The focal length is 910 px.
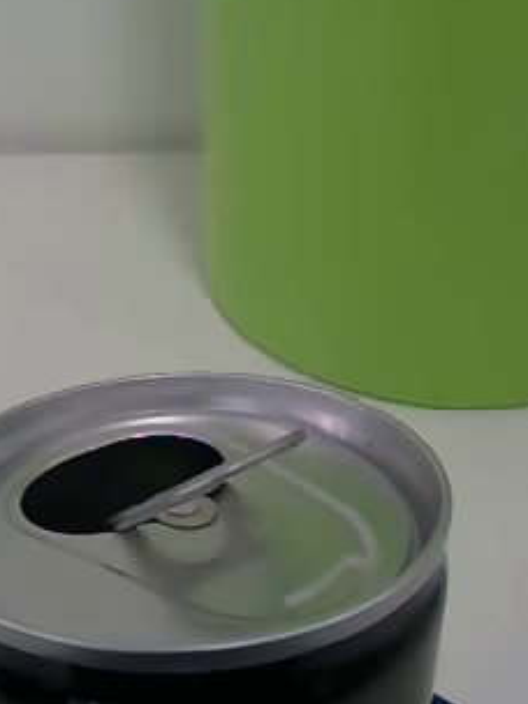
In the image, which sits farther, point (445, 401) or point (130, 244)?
point (130, 244)

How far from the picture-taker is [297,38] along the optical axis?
0.736 feet

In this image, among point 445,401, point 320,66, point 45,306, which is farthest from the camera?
point 45,306

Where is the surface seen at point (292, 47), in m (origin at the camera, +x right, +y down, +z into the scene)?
(0.007, -0.073, 0.226)

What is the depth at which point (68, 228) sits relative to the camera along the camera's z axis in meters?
0.34

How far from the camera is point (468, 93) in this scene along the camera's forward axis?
0.21 meters

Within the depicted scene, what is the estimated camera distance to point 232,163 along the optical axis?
26.3 centimetres

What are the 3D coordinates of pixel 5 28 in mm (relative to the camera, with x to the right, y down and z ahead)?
(-101, -126, 357)

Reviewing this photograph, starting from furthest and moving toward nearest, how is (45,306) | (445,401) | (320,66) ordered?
(45,306), (445,401), (320,66)

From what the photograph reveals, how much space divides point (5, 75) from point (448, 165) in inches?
8.52

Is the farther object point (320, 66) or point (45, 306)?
point (45, 306)

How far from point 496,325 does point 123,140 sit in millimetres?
201

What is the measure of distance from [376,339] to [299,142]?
0.06 m

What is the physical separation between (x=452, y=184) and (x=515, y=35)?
3.7cm

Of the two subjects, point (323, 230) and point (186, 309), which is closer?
point (323, 230)

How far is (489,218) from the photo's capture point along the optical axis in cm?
23.2

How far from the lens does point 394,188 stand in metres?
0.23

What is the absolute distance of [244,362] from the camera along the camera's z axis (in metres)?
0.28

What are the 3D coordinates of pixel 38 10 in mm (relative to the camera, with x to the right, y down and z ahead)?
(-87, -131, 354)

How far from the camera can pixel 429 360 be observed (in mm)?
260

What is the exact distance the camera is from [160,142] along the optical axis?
391 millimetres

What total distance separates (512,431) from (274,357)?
7.4 centimetres

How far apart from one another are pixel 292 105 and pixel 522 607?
0.442 ft
